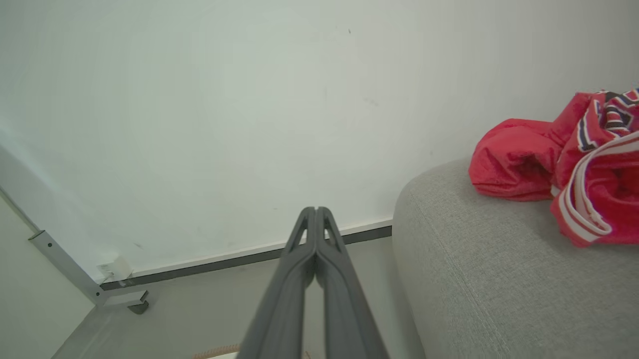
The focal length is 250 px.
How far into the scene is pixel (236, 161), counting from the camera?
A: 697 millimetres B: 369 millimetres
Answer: A
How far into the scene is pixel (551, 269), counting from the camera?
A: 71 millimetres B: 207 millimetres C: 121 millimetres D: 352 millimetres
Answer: B
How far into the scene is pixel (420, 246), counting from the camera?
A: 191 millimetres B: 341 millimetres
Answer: B
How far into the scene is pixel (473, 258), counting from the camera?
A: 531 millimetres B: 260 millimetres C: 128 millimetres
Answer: B
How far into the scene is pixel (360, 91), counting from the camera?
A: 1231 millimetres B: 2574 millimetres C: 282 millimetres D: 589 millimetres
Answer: D
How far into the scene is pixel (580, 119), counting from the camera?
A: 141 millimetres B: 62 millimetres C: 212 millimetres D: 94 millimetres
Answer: C
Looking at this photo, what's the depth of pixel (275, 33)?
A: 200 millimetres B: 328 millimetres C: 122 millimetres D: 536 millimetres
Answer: D
